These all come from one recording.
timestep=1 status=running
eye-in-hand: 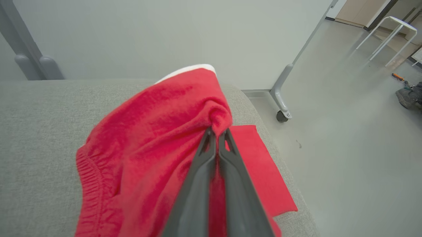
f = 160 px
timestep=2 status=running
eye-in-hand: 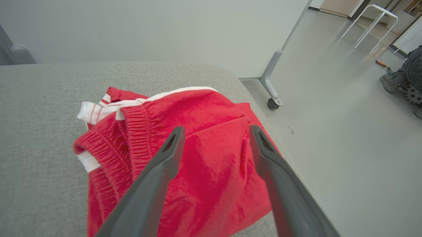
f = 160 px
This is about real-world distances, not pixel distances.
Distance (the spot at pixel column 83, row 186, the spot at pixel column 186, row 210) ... 0.107 m
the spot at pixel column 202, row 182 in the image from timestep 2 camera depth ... 0.147 m
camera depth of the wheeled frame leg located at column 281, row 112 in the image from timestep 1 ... 0.871 m
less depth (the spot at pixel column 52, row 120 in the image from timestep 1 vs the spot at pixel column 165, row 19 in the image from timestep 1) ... the spot at pixel column 52, row 120 in the image from timestep 1
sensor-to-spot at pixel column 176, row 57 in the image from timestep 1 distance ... 0.592 m
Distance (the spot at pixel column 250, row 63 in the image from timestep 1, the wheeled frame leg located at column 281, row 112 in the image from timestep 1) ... 0.335 m
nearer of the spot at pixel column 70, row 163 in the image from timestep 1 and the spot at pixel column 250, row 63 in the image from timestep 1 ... the spot at pixel column 70, row 163 in the image from timestep 1
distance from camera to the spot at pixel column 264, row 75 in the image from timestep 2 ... 0.864 m
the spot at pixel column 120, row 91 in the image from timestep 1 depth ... 0.289 m
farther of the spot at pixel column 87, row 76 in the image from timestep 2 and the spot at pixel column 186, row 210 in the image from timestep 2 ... the spot at pixel column 87, row 76 in the image from timestep 2
